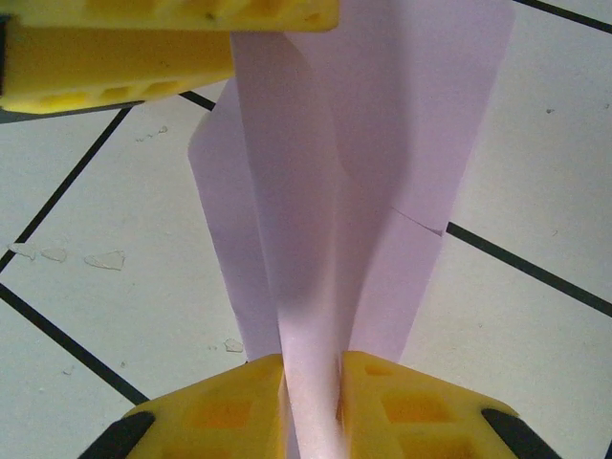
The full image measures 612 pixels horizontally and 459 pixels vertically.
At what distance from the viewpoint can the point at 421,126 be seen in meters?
0.135

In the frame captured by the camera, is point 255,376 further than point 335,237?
No

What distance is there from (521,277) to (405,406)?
0.236 feet

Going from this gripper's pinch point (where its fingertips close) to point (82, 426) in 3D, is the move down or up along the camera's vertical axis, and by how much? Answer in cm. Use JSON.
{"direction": "down", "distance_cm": 2.7}

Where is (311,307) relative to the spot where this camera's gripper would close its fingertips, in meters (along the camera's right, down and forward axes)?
(0.000, -0.011, 0.027)

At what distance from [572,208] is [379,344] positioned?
7.8 centimetres

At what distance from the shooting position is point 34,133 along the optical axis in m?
0.154

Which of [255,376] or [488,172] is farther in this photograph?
[488,172]

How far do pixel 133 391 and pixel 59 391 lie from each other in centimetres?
2.6

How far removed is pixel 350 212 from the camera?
0.128 m

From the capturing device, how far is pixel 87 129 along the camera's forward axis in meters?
0.152

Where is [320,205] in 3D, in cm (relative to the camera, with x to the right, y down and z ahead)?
(0.5, -1.0, 12.9)

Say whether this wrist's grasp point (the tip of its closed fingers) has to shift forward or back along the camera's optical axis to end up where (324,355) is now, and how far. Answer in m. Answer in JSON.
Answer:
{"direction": "forward", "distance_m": 0.022}

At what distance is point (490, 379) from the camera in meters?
0.112

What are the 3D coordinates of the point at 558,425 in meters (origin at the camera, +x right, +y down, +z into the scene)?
(0.072, 0.055, 0.106)

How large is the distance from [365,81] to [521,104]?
0.187ft

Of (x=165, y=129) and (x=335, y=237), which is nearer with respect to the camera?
(x=335, y=237)

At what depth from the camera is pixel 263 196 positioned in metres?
0.132

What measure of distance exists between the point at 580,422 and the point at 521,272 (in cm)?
4.4

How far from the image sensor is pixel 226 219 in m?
0.133

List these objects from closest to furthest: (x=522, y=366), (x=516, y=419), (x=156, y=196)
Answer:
1. (x=516, y=419)
2. (x=522, y=366)
3. (x=156, y=196)

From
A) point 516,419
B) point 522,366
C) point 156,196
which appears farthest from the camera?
point 156,196

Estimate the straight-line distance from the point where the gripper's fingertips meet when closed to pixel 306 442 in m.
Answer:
0.028

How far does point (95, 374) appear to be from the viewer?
0.124m

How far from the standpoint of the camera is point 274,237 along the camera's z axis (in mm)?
128

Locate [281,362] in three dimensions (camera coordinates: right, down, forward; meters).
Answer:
(-0.005, 0.029, 0.084)
